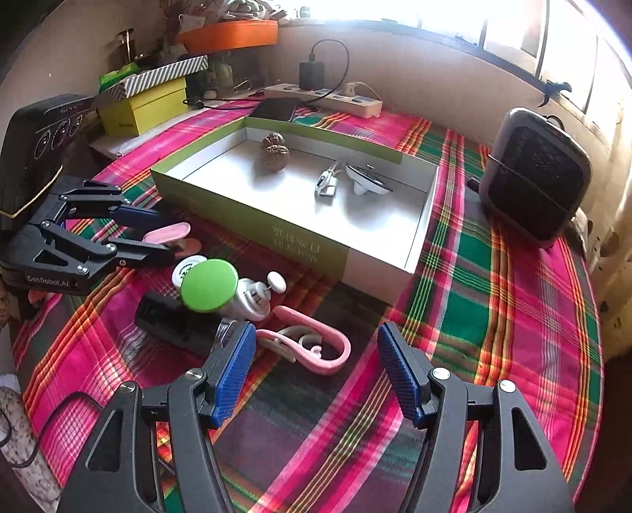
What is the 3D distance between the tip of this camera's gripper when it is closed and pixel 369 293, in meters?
0.04

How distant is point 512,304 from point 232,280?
0.21m

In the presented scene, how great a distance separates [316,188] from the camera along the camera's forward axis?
0.21 meters

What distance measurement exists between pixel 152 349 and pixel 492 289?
0.821ft

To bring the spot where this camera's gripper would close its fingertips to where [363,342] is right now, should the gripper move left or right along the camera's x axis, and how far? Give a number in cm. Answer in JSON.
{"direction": "right", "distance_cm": 2.7}

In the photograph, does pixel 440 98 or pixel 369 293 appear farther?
pixel 440 98

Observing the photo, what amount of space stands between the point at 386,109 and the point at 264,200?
1.340 feet

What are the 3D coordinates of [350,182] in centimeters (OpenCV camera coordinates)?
(3.5, -8.0, 22.7)

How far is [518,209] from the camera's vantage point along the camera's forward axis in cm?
18.2

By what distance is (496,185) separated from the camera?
19.2cm

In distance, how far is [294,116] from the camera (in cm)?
35.1

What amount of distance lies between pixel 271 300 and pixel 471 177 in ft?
1.03

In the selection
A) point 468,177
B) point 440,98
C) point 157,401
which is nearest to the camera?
point 157,401

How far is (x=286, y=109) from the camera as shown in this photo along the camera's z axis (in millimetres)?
353

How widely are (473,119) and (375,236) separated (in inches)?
17.88

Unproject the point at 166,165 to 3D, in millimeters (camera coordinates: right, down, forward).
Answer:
(-149, -101, 197)

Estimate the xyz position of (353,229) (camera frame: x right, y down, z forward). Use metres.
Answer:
(0.030, -0.028, 0.188)

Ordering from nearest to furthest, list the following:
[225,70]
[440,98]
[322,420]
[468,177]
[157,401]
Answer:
[157,401]
[322,420]
[468,177]
[440,98]
[225,70]

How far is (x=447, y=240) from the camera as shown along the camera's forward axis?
0.19 meters

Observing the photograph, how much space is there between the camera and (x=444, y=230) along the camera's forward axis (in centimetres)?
19.8

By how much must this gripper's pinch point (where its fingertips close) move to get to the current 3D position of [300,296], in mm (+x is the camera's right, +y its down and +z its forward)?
(-10, -17, 21)

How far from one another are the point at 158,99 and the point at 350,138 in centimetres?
43.9

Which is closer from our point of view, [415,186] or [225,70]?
[415,186]

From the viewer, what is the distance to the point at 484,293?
6.14 inches

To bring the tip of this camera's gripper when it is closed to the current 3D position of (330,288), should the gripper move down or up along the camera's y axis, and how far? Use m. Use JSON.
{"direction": "up", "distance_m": 0.022}

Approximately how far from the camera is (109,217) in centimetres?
14.3

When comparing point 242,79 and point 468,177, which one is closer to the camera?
point 468,177
